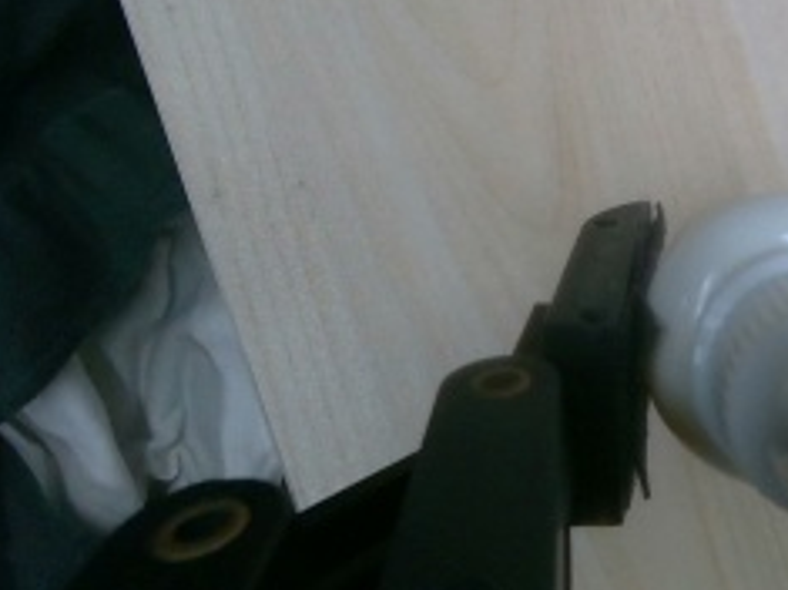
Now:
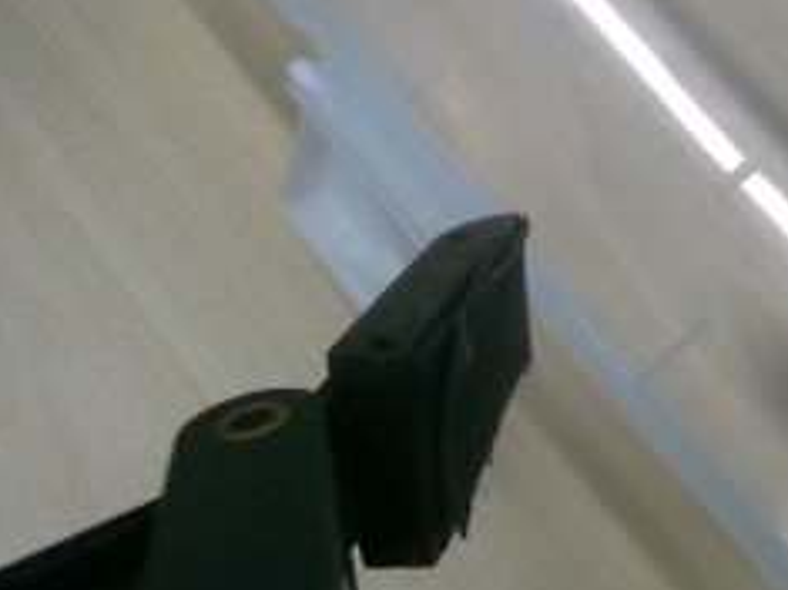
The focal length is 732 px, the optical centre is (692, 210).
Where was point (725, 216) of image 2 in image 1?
out of view
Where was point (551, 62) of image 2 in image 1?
out of view
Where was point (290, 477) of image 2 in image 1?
on the gripper
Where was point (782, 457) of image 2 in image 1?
out of view
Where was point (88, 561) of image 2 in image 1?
on the gripper
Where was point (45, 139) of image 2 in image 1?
out of view
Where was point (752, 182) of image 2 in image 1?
out of view
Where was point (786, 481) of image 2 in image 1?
out of view
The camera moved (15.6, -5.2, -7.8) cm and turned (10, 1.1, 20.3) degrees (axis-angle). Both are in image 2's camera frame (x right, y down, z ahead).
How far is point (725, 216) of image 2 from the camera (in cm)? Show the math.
Same point in image 1: out of view, so can't triangulate
Depth by eye ≈ 24.0 cm
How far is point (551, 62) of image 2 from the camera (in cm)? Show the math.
Same point in image 1: out of view, so can't triangulate
Depth by eye ≈ 24.7 cm
